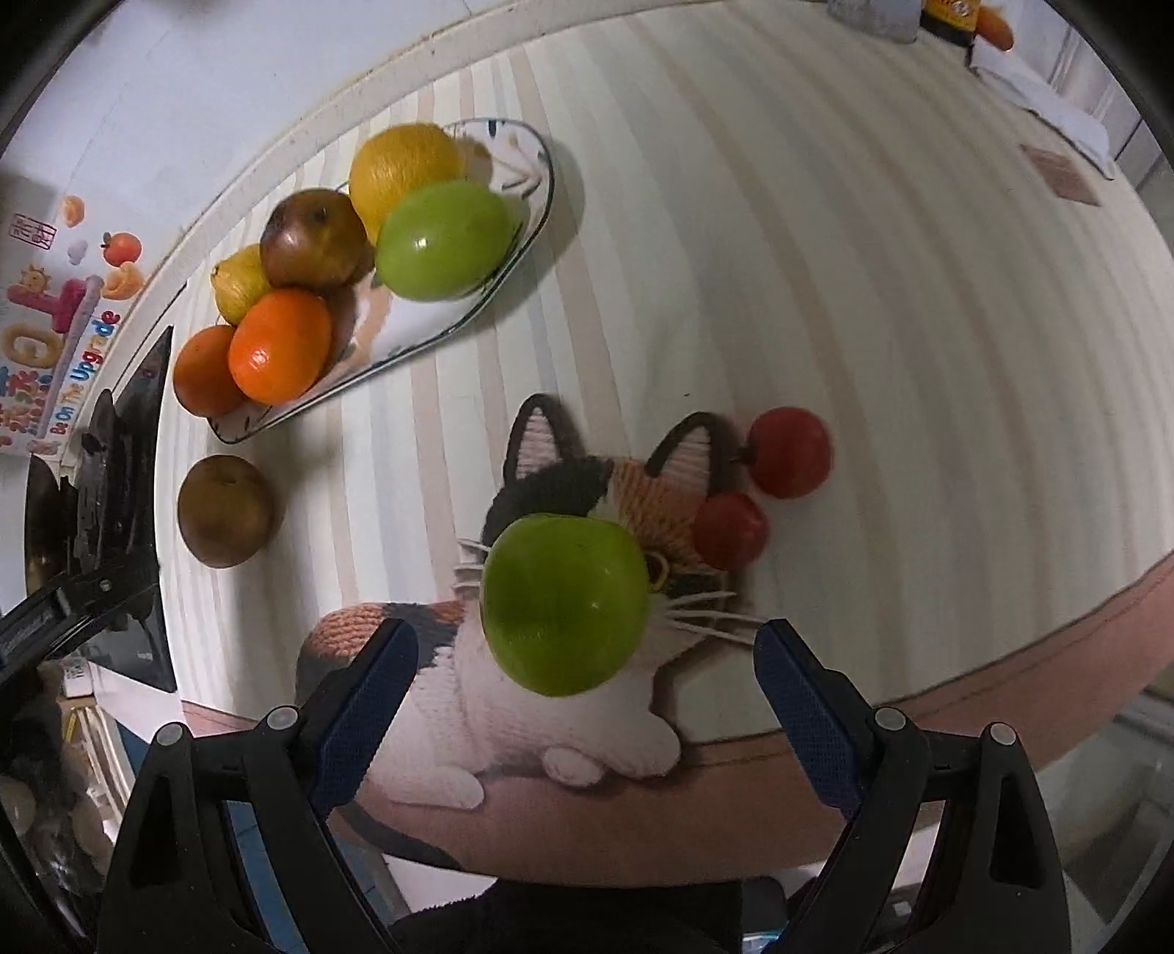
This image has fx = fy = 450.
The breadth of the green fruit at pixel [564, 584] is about 0.051m.
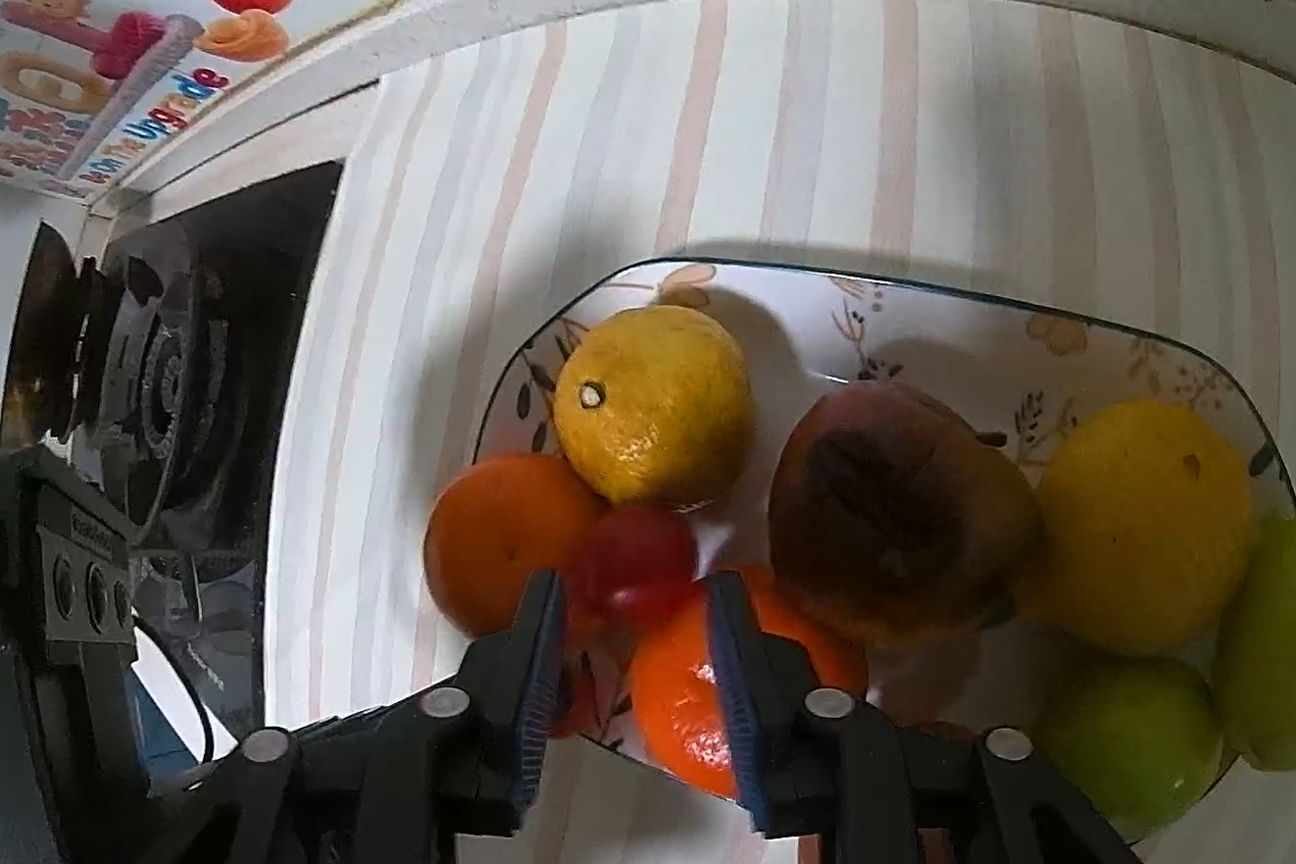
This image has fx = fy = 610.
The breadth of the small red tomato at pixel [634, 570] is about 0.032m.
